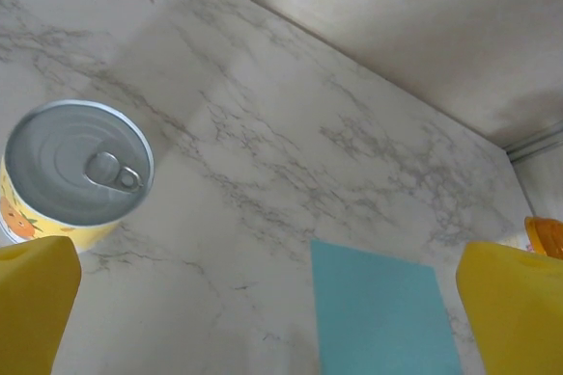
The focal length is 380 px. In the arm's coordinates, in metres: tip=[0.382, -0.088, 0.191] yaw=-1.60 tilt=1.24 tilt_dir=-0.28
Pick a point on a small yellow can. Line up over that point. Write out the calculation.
Small yellow can: at (77, 165)
Spot straight below the gripper: (83, 343)
Error right in the picture ≈ -0.040 m
Error up in the picture ≈ 0.074 m
Picture right, in the arm's axes = (cos(yaw), sin(yaw)) = (cos(-1.60), sin(-1.60)) = (-0.029, -1.000)
Picture up, in the arm's axes = (-sin(yaw), cos(yaw)) = (1.000, -0.029)
Move = error right × picture right + error up × picture up = -0.040 × (-0.029, -1.000) + 0.074 × (1.000, -0.029) = (0.075, 0.038) m
Goal = tip + move = (0.382, -0.088) + (0.075, 0.038) = (0.457, -0.050) m
Length of the move = √(0.075² + 0.038²) = 0.084 m
Lined up before the move (within 0.02 m)? 0.084 ≥ 0.02, so no
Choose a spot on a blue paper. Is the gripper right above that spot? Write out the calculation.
Blue paper: at (382, 317)
Spot straight below the gripper: (83, 343)
Error right in the picture ≈ 0.264 m
Error up in the picture ≈ 0.048 m
Picture right, in the arm's axes = (cos(yaw), sin(yaw)) = (cos(-1.60), sin(-1.60)) = (-0.029, -1.000)
Picture up, in the arm's axes = (-sin(yaw), cos(yaw)) = (1.000, -0.029)
Move = error right × picture right + error up × picture up = 0.264 × (-0.029, -1.000) + 0.048 × (1.000, -0.029) = (0.040, -0.265) m
Goal = tip + move = (0.382, -0.088) + (0.040, -0.265) = (0.422, -0.353) m
Length of the move = √(0.040² + (-0.265)²) = 0.268 m
Lined up (within 0.02 m)? 0.268 ≥ 0.02, so no
